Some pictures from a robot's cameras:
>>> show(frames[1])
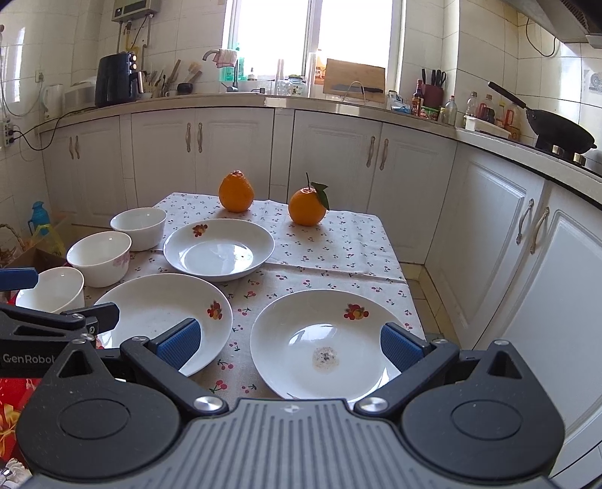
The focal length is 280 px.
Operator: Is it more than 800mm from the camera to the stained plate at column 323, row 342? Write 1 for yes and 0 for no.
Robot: 0
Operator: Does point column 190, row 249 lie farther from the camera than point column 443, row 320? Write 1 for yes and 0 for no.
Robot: 0
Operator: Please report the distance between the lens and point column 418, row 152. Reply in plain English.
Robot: Around 1116mm.
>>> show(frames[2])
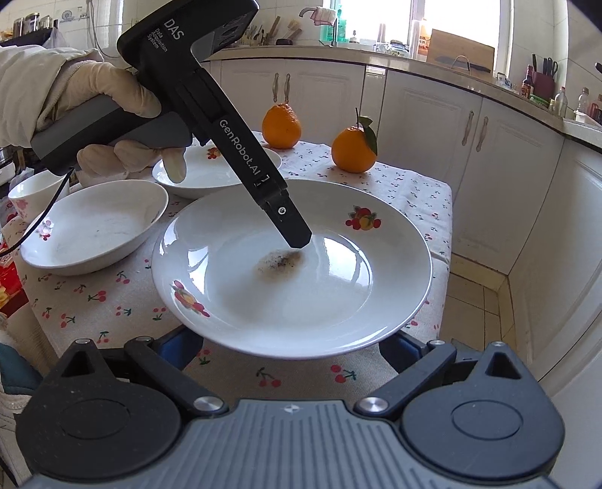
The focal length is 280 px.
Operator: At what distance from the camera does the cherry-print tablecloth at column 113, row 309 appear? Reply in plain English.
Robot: About 190mm.
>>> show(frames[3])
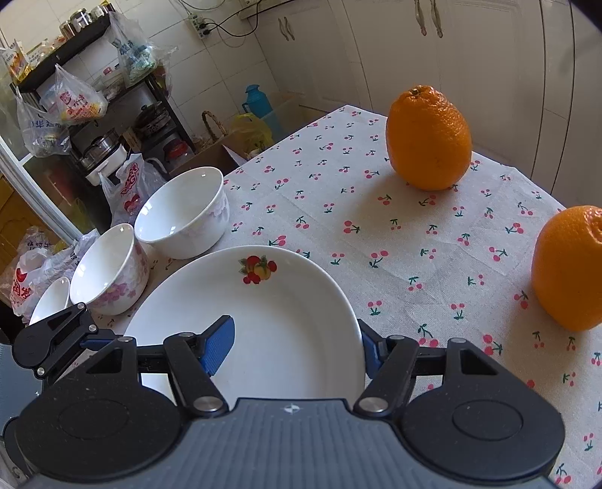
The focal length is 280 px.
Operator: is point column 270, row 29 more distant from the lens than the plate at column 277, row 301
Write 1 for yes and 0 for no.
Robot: 1
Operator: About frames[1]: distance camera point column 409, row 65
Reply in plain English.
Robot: Around 1297mm.
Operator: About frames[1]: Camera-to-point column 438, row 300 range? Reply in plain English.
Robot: Approximately 1189mm.
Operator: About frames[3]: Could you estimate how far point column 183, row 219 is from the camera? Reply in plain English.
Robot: It's about 319mm away.
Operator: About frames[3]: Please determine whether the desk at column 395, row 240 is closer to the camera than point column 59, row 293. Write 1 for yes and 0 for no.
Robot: 1
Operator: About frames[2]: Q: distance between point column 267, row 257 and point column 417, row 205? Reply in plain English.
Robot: Best guess: 301mm.
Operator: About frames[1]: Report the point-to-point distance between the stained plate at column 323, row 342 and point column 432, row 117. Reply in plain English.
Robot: Estimated: 1495mm.
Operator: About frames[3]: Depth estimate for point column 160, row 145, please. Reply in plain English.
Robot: It's 1391mm away.
